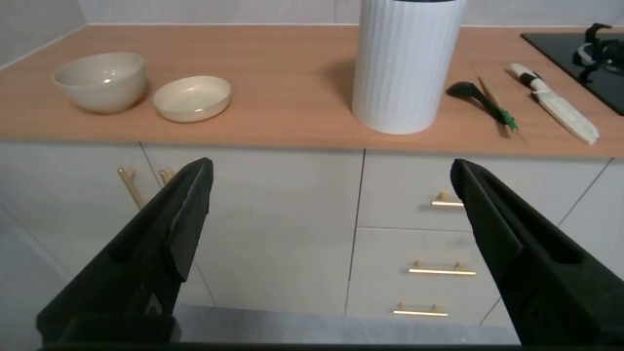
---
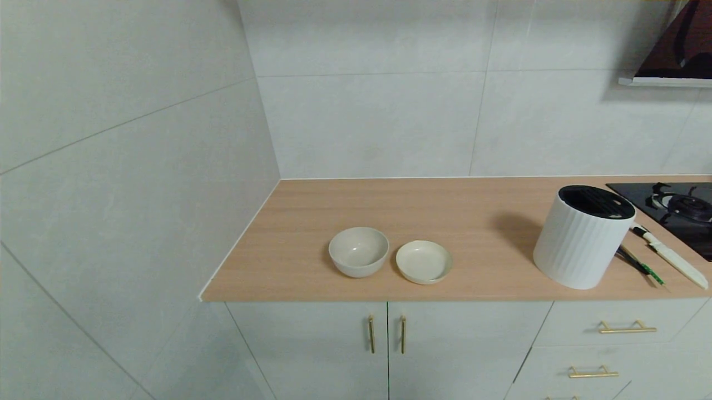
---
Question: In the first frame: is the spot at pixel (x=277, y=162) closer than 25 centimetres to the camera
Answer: No

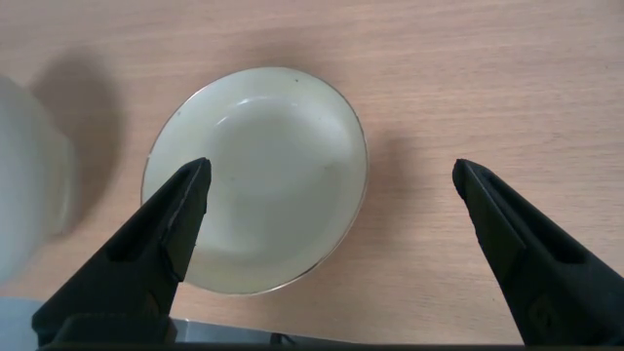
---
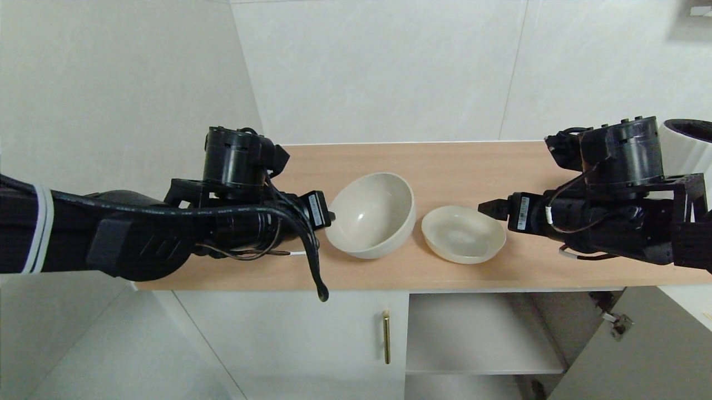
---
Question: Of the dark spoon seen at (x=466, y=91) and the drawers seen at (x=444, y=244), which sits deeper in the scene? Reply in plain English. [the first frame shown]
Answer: Comparing the dark spoon seen at (x=466, y=91) with the drawers seen at (x=444, y=244), the object at greater depth is the drawers.

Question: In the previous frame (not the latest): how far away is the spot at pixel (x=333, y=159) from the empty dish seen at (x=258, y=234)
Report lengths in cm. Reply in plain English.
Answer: The distance of the empty dish seen at (x=258, y=234) from the spot at pixel (x=333, y=159) is about 8 centimetres.

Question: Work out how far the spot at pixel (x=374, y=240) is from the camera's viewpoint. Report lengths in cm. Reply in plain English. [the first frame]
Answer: The camera sees the spot at pixel (x=374, y=240) at a depth of 66 centimetres.

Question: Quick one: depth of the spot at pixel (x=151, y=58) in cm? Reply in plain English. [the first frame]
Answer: The spot at pixel (x=151, y=58) appears at a camera distance of 72 centimetres.

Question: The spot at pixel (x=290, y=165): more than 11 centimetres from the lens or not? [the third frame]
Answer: Yes

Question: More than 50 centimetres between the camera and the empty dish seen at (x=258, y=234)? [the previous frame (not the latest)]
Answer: No

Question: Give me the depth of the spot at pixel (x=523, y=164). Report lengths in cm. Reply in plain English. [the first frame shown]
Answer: Measured from the camera, the spot at pixel (x=523, y=164) is 50 centimetres away.

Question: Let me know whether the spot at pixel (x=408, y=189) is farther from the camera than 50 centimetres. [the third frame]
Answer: No

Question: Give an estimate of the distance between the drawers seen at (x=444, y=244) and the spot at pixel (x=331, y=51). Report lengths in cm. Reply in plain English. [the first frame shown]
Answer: The real-world distance between the drawers seen at (x=444, y=244) and the spot at pixel (x=331, y=51) is approximately 50 centimetres.

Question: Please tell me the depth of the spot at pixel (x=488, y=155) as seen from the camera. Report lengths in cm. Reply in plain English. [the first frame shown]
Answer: The z-distance from the camera to the spot at pixel (x=488, y=155) is 48 centimetres.

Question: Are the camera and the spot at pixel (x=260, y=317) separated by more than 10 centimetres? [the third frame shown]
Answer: Yes

